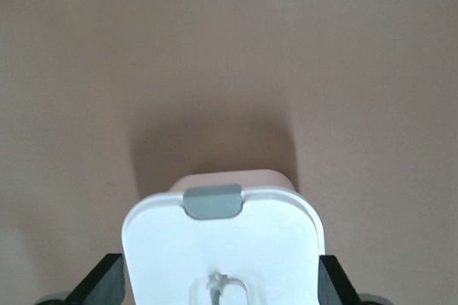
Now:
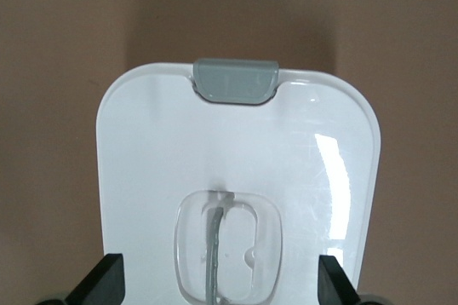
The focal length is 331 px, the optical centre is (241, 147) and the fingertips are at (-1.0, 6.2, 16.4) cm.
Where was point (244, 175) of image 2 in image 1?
[231, 262]
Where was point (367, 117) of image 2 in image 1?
[308, 215]
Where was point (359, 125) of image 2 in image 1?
[303, 221]
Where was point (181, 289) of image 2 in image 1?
out of view
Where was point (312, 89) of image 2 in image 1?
[266, 202]
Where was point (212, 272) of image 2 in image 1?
out of view
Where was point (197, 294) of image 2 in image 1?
out of view
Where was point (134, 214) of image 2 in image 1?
[158, 298]
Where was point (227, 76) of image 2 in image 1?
[207, 202]
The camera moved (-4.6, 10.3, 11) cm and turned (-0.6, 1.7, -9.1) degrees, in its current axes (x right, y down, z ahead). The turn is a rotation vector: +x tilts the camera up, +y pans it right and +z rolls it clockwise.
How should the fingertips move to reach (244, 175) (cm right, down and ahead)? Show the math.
Match in image 1: (231, 262)
Lens distortion: small
With the camera's turn undone = (231, 262) rotated by (0.6, -1.7, 9.1) degrees = (203, 255)
Parallax in y = 255 - 175 = 80 px
Pixels from centre = 255 - 147 = 108 px
Depth = (focal length · move down - pixels from centre · move ahead) / parallax = (331 · 10.3 - 108 · 11) / 80 = (3409.3 - 1188) / 80 = 2221.3 / 80 = 27.8 cm
Right of the camera = (x - centre x) · depth / focal length = (244 - 241) · 27.8 / 331 = 0.3 cm
Down from the camera = (y - centre y) · depth / focal length = (175 - 147) · 27.8 / 331 = 2.4 cm
Offset = (right, down, depth) - fingertips = (0.3, 2.4, 27.8) - (-1.0, 6.2, 16.4) = (1.3, -3.8, 11.4) cm
If I closed now, would that point be between the fingertips? no
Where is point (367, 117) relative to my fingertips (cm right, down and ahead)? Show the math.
Match in image 1: (308, 215)
Lens distortion: small
With the camera's turn undone = (308, 215) rotated by (0.6, -1.7, 9.1) degrees = (287, 220)
Parallax in y = 220 - 117 = 103 px
Pixels from centre = 220 - 147 = 73 px
Depth = (focal length · move down - pixels from centre · move ahead) / parallax = (331 · 10.3 - 73 · 11) / 103 = (3409.3 - 803) / 103 = 2606.3 / 103 = 25.3 cm
Right of the camera = (x - centre x) · depth / focal length = (367 - 241) · 25.3 / 331 = 9.6 cm
Down from the camera = (y - centre y) · depth / focal length = (117 - 147) · 25.3 / 331 = -2.3 cm
Offset = (right, down, depth) - fingertips = (9.6, -2.3, 25.3) - (-1.0, 6.2, 16.4) = (10.6, -8.5, 8.9) cm
If I closed now, would that point be between the fingertips? no
